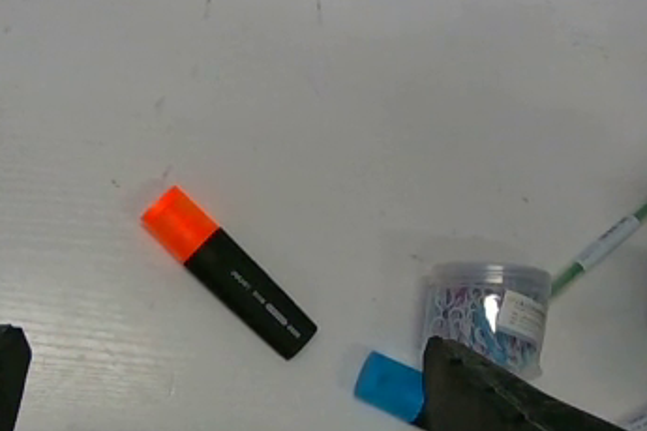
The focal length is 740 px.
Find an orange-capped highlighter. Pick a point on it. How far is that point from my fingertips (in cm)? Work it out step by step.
Where the fingertips would meet: at (219, 350), depth ≈ 14.9 cm
Orange-capped highlighter: at (188, 233), depth ≈ 36.5 cm
Forward = object depth - fingertip depth = 36.5 - 14.9 = 21.6 cm
Right of the fingertips ≈ -2.4 cm
Down from the fingertips ≈ -3.4 cm
Distance = √(forward² + right² + down²) = √(21.6² + (-2.4)² + (-3.4)²) = 22.0 cm
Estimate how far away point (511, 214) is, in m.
0.415
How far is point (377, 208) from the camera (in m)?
0.402
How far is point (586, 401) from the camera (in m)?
0.401
